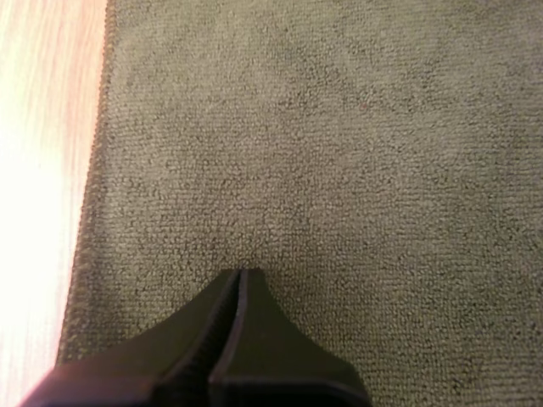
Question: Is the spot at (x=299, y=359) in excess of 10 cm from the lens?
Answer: no

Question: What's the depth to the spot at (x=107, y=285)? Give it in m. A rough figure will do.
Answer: ~0.13 m

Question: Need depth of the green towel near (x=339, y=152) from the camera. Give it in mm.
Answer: ~128 mm

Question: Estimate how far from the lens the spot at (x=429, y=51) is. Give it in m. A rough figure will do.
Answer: ~0.13 m

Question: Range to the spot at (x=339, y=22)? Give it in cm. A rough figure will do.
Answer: ~14 cm

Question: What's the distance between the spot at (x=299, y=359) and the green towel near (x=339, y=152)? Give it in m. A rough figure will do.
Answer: ~0.09 m

